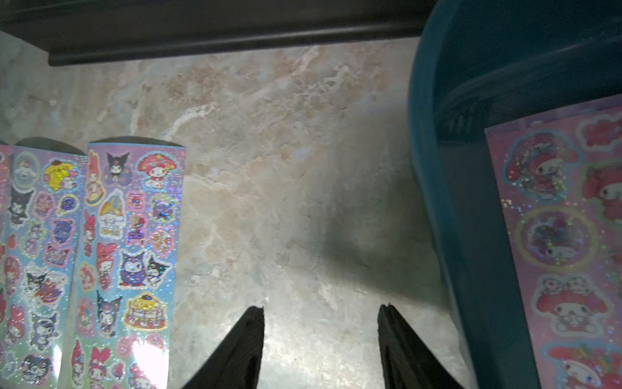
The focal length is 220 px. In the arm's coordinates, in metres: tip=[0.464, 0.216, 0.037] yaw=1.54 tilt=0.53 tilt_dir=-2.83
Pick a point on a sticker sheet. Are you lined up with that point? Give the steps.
Sticker sheet: pixel (556, 151)
Going straight down, the gripper lands at: (328, 287)
Error right in the image: about 0.108 m
Error up in the image: about 0.069 m
Image right, in the arm's axes = (cos(yaw), sin(yaw)) = (cos(1.54), sin(1.54)) = (0.031, 1.000)
Image up, in the arm's axes = (-sin(yaw), cos(yaw)) = (-1.000, 0.031)
Move = error right * image right + error up * image up = 0.108 * (0.031, 1.000) + 0.069 * (-1.000, 0.031) = (-0.066, 0.110) m
Target = tip + move = (0.464, 0.216) + (-0.066, 0.110) = (0.398, 0.326) m
Distance to move = sqrt((-0.066)^2 + 0.110^2) = 0.128 m
Lined up (within 0.02 m)? 0.128 >= 0.02, so no
